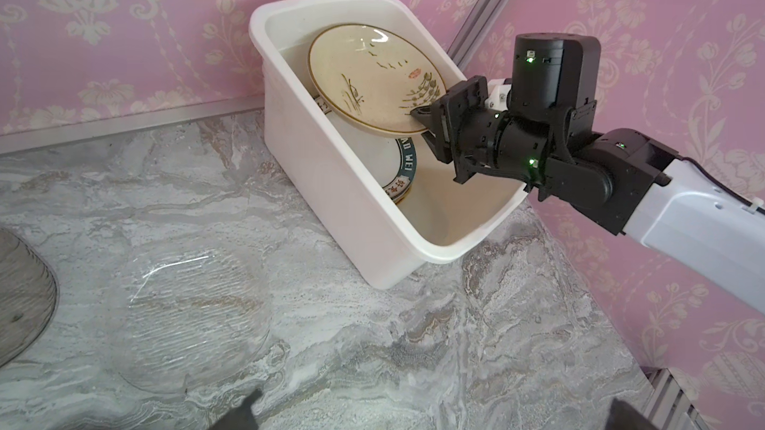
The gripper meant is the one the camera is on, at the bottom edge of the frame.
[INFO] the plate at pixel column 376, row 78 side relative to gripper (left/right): left
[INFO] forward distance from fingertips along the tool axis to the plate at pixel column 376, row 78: 17.1 in
